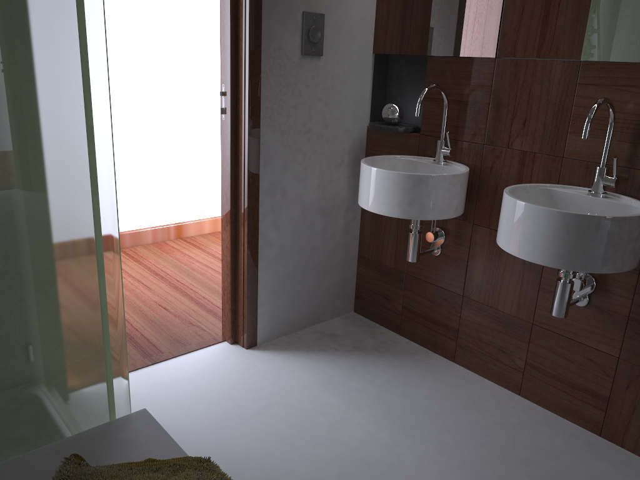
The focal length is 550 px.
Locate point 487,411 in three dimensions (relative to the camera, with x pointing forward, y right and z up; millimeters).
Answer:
(2096, 632, -649)

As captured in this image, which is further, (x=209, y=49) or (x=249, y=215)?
(x=209, y=49)

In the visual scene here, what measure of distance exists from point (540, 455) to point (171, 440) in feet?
4.27

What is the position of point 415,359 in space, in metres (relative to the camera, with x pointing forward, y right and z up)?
(2.45, 0.42, -0.53)

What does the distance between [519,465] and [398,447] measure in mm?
395

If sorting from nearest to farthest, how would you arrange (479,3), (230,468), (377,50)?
(230,468), (479,3), (377,50)

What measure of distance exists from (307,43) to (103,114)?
1.34m

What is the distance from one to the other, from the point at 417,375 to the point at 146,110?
236 centimetres

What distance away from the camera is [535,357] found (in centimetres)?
212

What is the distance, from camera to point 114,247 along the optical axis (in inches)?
44.8

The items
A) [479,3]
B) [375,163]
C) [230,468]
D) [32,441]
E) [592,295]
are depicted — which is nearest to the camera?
[32,441]

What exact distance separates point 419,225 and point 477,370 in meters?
0.67

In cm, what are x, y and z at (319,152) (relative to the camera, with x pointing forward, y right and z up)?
(243, 0, 38)

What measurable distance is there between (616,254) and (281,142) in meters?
1.31

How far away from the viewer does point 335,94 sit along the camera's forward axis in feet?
7.89

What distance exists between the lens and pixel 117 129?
3407 mm

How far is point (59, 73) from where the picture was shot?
99 cm

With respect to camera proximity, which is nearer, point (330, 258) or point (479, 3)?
point (479, 3)

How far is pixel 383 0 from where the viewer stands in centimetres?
239

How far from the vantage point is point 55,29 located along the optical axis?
963mm

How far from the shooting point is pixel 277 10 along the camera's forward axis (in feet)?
6.91

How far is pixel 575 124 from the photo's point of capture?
6.11 feet

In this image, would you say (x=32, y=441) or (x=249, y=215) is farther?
(x=249, y=215)
